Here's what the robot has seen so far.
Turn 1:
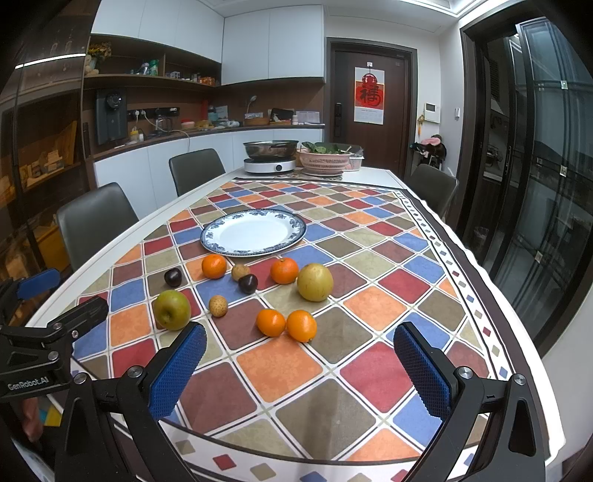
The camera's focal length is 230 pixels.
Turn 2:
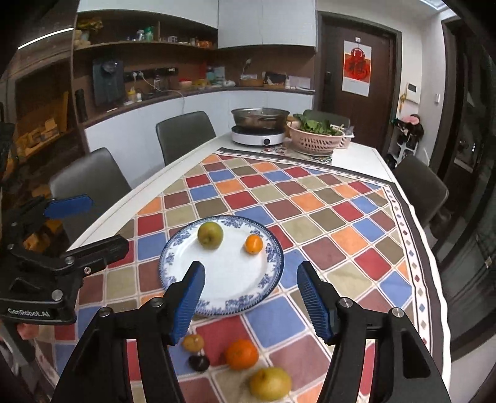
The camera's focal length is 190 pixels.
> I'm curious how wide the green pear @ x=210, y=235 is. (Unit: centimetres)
4.7
